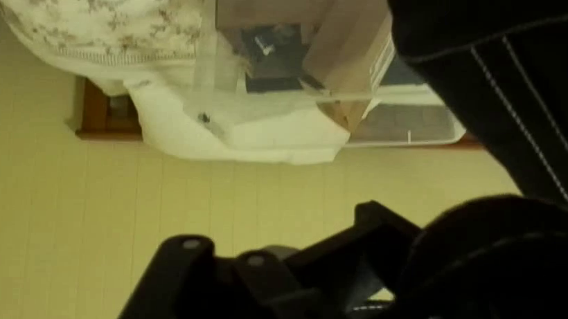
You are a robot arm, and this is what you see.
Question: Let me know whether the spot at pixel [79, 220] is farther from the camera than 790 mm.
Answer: Yes.

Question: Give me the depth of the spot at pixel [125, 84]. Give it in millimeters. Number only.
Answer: 1242

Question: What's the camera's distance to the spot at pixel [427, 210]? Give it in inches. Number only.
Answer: 71.1

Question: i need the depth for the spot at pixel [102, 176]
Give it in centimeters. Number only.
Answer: 153.8

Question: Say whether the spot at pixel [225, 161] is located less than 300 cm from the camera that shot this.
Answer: Yes.

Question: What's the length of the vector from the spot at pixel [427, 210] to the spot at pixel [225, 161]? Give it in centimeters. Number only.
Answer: 73.8

